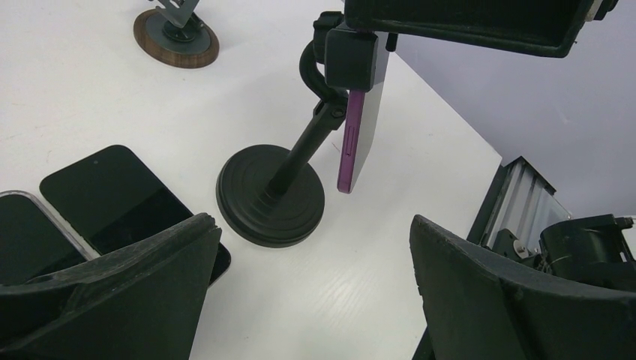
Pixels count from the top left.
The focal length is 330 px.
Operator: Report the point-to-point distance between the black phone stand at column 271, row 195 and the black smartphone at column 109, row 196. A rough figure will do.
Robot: Estimated: 5 inches.
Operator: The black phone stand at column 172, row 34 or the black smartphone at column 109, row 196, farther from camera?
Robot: It would be the black phone stand.
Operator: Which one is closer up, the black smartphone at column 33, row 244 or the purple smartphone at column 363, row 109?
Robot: The purple smartphone, I think.
